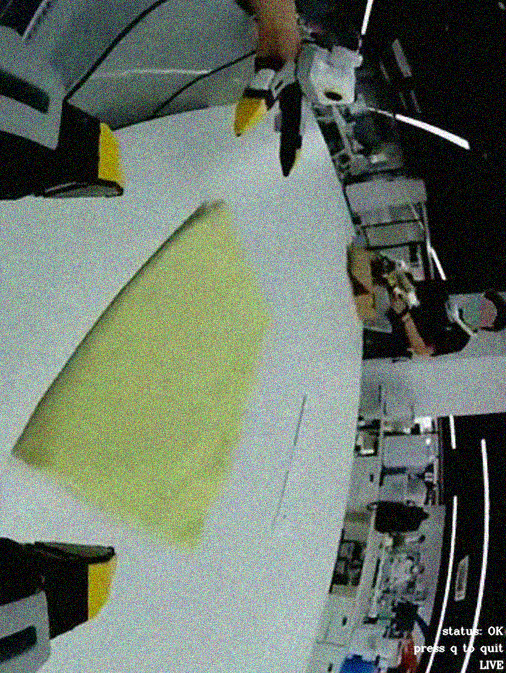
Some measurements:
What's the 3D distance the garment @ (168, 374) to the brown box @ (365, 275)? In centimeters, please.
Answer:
about 127.8 centimeters
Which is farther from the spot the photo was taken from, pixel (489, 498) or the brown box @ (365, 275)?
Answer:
pixel (489, 498)
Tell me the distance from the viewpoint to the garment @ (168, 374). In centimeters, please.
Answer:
about 28.5 centimeters
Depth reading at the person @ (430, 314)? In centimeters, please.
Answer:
about 151.6 centimeters
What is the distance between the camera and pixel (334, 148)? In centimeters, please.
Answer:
about 444.2 centimeters
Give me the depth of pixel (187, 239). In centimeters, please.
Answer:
about 33.4 centimeters
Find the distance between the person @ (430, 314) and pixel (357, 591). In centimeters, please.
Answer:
about 193.4 centimeters
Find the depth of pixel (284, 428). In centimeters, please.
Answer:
about 52.0 centimeters
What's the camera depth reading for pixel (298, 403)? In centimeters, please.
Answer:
about 59.4 centimeters
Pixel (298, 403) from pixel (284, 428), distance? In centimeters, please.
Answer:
about 8.7 centimeters
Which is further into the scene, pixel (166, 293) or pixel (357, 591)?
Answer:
pixel (357, 591)
